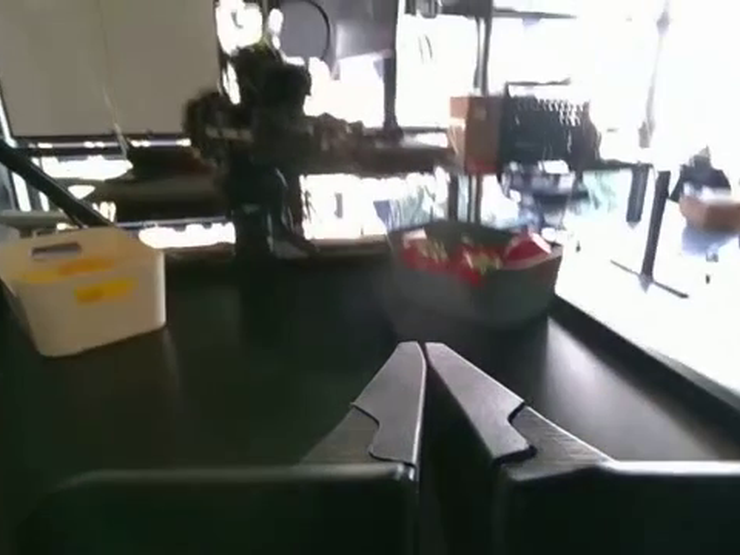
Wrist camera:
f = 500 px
Give me the range from the camera to the spot at pixel column 591, row 235. (in cm) Answer: about 382.8 centimeters
How long would a straight line from the spot at pixel column 484, row 494 to the spot at pixel column 591, row 235 be? (in cm) Answer: about 414.3 centimeters
So how far away from us is the spot at pixel column 184, row 321 in this picture? (in cm) Answer: about 58.6 centimeters
Need to know if the spot at pixel column 572, row 47 is further from the camera than the spot at pixel column 23, row 293. Answer: yes
Depth comparison between the spot at pixel column 484, row 494 and the spot at pixel column 581, row 63: which is farther? Answer: the spot at pixel column 581, row 63
Is the spot at pixel column 665, row 424 less than 80 centimeters away from where the picture was taken? Answer: yes
